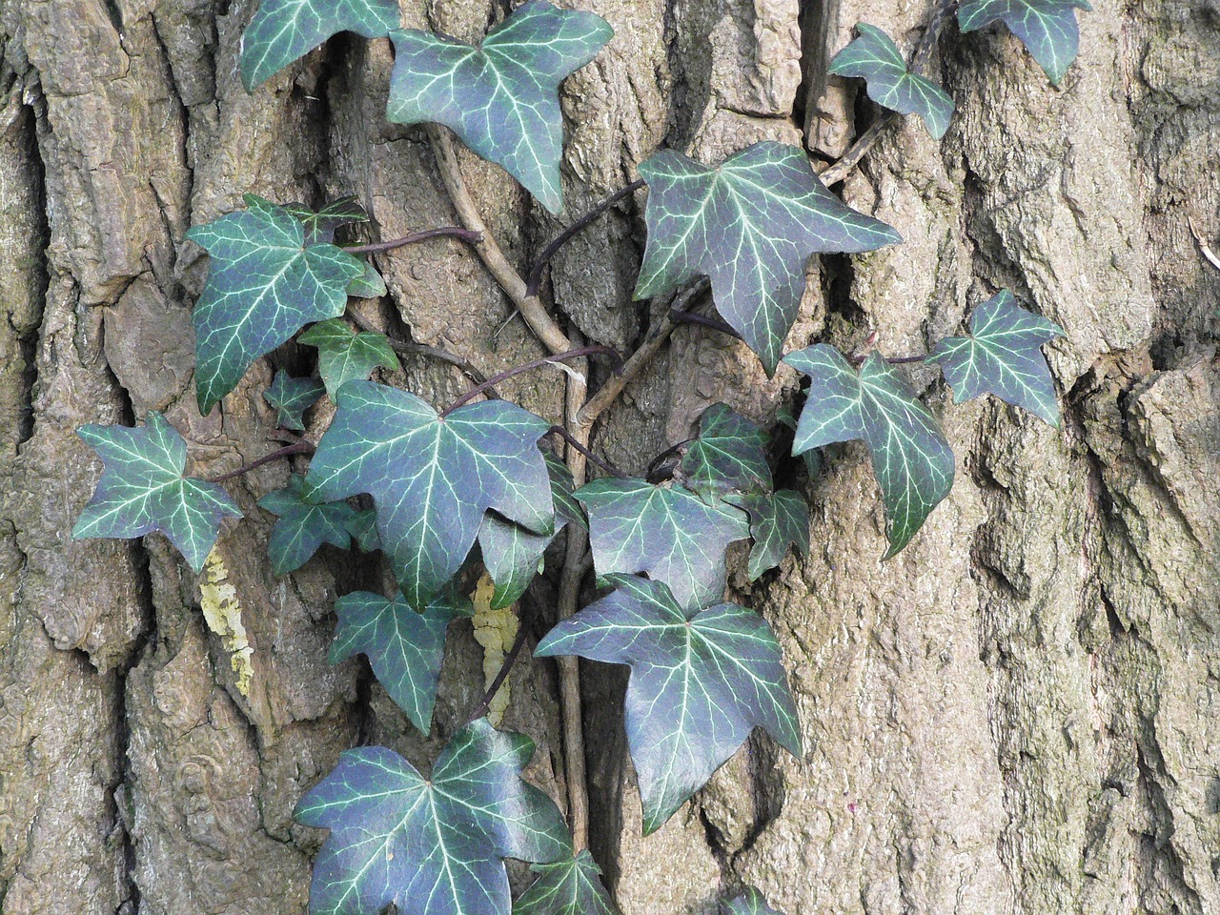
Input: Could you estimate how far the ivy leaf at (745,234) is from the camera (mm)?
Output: 259
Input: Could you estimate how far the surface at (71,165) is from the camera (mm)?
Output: 291
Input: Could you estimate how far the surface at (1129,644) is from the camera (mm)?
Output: 287
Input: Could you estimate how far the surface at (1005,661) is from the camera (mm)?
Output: 288
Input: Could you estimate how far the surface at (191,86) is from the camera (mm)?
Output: 296
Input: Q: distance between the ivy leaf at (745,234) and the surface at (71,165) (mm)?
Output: 166
